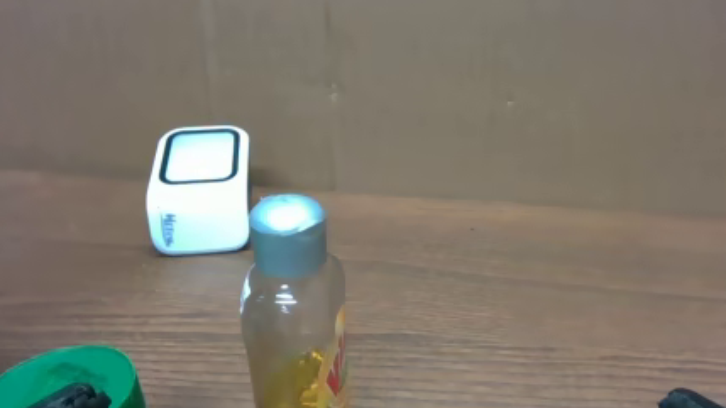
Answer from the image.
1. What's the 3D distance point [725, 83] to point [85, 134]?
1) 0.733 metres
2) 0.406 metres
1
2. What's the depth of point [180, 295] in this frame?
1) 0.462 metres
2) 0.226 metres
1
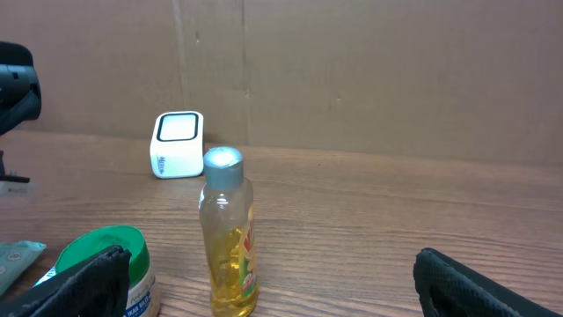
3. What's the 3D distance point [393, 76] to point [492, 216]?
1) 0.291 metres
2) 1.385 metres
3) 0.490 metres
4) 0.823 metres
1
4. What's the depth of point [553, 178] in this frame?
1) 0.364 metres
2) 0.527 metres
2
